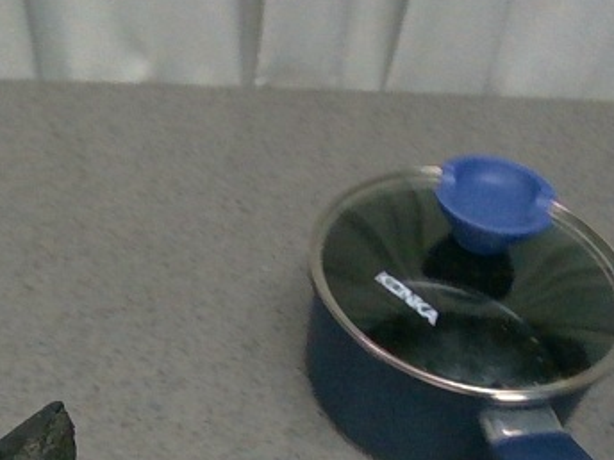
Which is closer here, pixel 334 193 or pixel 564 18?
pixel 334 193

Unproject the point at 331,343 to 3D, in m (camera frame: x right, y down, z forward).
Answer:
(0.012, 0.056, 0.348)

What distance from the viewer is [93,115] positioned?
24.38 inches

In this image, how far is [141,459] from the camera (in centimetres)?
35.7

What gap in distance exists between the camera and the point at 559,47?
2.285ft

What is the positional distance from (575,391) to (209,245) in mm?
269

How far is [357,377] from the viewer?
1.117 feet

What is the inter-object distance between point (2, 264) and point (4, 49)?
0.848 feet

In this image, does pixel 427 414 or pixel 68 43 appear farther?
pixel 68 43

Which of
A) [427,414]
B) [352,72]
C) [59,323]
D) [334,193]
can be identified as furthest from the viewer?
[352,72]

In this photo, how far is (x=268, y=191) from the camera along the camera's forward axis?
21.87 inches

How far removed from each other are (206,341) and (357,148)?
0.256 metres

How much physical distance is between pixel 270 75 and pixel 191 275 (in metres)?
0.270

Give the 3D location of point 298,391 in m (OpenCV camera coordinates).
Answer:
(-0.005, 0.093, 0.403)

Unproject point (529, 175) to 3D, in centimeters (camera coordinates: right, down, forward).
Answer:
(11.0, -2.6, 35.9)

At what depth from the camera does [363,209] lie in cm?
40.6

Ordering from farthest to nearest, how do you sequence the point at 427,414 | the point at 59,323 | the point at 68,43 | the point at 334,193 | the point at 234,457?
the point at 68,43 → the point at 334,193 → the point at 59,323 → the point at 234,457 → the point at 427,414

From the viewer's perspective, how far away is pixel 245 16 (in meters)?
0.645

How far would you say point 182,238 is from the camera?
502mm

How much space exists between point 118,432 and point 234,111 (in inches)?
13.77

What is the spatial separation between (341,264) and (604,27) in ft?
1.505

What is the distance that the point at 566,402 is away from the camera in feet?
1.063

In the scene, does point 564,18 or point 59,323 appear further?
point 564,18
